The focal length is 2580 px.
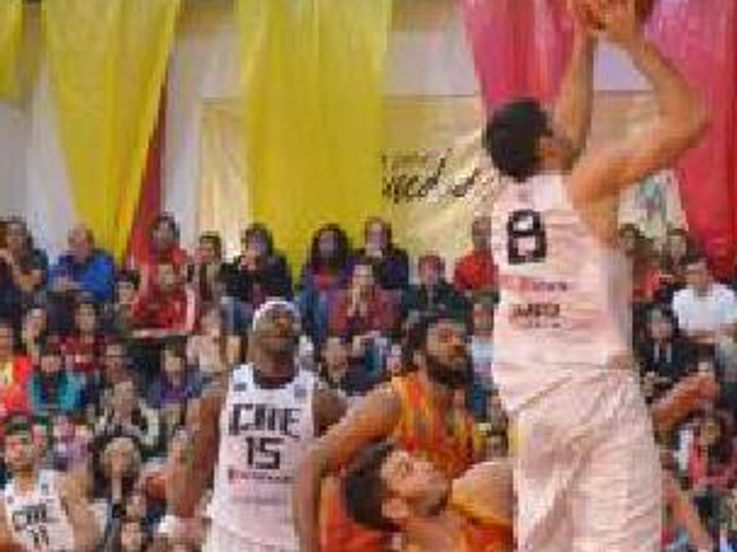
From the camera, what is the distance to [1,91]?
2646cm

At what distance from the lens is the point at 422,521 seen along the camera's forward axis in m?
8.88

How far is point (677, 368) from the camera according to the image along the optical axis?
18816mm

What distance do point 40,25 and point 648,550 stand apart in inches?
787

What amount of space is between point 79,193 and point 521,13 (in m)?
4.92

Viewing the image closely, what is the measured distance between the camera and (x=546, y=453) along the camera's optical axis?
25.5 ft

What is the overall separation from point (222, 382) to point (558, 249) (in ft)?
12.3

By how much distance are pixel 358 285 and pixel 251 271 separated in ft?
4.51

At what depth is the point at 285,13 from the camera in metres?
25.3

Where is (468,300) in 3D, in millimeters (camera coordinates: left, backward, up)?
(-801, -20795, -195)

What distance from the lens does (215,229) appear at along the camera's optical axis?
26.0 meters

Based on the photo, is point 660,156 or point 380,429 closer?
point 660,156

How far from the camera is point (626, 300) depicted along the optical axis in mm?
7804

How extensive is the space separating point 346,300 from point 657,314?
313 cm

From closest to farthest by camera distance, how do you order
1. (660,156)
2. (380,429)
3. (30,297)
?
1. (660,156)
2. (380,429)
3. (30,297)

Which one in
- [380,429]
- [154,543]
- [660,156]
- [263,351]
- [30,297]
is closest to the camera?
[660,156]

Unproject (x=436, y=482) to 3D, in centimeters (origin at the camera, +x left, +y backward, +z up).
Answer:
(-23, -885, -71)

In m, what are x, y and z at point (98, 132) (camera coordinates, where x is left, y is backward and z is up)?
(2.67, -26.05, 1.42)

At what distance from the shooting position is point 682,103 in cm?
745

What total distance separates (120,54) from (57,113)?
100 centimetres

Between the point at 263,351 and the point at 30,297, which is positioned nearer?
the point at 263,351

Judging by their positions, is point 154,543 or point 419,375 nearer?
point 419,375

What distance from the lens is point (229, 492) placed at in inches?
448
